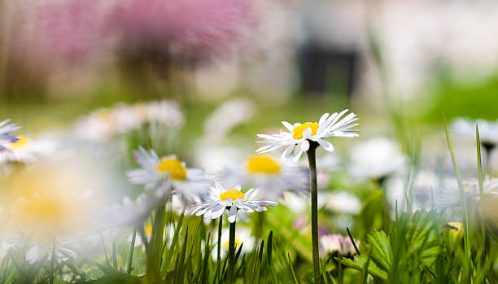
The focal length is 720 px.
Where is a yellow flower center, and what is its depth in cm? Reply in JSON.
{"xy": [263, 164], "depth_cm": 20.2}
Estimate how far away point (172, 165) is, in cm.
18.5
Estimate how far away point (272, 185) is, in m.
0.19
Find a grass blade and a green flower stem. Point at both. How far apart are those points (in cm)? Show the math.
Grass blade: at (462, 196), depth ≈ 19.3 cm
Green flower stem: at (131, 252), depth ≈ 19.5 cm
Offset across the image ≈ 9.0 cm
Depth offset = 19.5 − 19.3 = 0.2 cm
Total distance = √(offset across the image² + depth offset²) = √(9.0² + 0.2²) = 9.0 cm
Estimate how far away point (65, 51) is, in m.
0.29
